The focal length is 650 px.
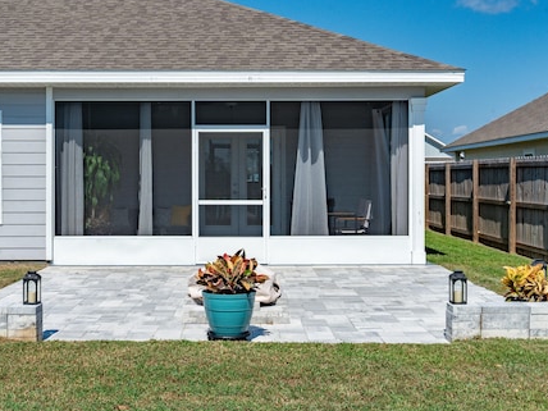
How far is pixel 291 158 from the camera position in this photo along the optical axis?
9.58 metres

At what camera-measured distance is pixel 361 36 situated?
409 inches

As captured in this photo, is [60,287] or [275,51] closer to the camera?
[60,287]

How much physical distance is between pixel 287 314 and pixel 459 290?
156 centimetres

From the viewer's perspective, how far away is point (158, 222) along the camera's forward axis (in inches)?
373

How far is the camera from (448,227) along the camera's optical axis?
1512 cm

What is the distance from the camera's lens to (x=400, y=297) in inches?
282

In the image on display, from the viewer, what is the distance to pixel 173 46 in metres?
9.67

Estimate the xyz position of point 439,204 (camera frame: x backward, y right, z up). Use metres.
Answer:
(-15.95, 4.02, 0.04)

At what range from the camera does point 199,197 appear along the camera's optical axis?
945cm

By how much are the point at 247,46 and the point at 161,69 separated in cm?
151

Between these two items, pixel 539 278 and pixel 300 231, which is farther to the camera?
pixel 300 231

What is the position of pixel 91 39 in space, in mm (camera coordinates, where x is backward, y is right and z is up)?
(-9863, -2835, 2588)

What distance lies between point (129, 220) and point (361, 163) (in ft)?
11.6

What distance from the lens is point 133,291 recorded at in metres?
7.40

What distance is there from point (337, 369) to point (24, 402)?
2025 mm

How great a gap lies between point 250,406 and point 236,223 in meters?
5.85

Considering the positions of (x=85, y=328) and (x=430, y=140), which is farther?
(x=430, y=140)

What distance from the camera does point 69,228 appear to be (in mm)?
9378

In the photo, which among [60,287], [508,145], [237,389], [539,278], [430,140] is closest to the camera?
[237,389]

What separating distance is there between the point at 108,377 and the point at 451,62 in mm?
7148

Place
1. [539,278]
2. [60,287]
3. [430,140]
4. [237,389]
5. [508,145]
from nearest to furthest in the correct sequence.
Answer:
[237,389]
[539,278]
[60,287]
[508,145]
[430,140]

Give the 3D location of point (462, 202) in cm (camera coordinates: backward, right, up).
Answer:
(-1428, 409, 6)
